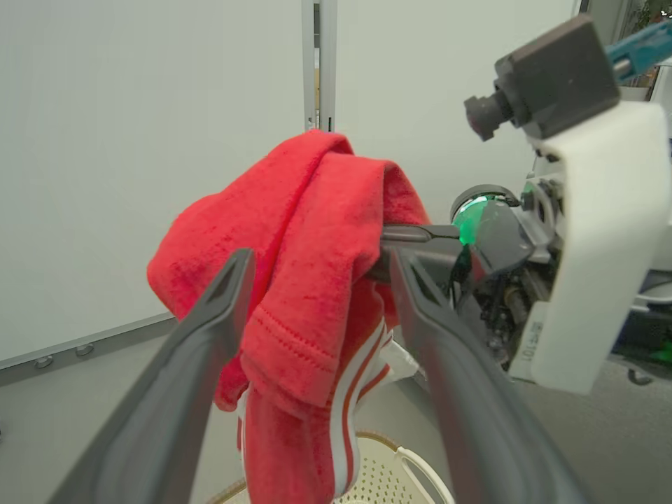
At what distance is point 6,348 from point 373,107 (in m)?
0.99

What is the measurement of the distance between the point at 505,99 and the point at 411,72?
89.7 centimetres

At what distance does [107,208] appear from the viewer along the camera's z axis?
0.64m

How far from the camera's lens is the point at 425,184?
3.598 feet

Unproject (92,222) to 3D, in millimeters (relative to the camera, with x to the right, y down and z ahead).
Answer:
(-479, -59, 639)

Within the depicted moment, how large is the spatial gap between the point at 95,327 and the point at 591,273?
0.89 meters

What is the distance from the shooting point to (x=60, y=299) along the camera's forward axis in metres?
0.66

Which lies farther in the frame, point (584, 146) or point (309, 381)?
point (309, 381)

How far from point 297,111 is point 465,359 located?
793 mm

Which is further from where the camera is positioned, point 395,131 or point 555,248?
point 395,131

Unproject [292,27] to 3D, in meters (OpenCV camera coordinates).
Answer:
(-0.089, -0.472, 0.694)

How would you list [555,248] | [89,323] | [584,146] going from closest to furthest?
[584,146], [555,248], [89,323]

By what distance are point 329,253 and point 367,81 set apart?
2.727 ft

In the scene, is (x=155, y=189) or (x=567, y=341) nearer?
(x=567, y=341)

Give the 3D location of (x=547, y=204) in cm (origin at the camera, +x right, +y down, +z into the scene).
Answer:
(7.7, -1.7, 12.7)

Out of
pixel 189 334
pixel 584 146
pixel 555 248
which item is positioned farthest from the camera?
pixel 555 248

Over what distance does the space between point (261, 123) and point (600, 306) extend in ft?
2.46

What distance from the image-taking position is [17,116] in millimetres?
510

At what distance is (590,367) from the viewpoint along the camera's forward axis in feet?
0.34

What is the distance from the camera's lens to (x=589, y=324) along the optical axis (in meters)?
0.10

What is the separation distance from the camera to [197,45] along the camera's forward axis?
61.3cm

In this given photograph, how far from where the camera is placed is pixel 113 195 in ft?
2.10

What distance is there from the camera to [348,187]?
141 mm
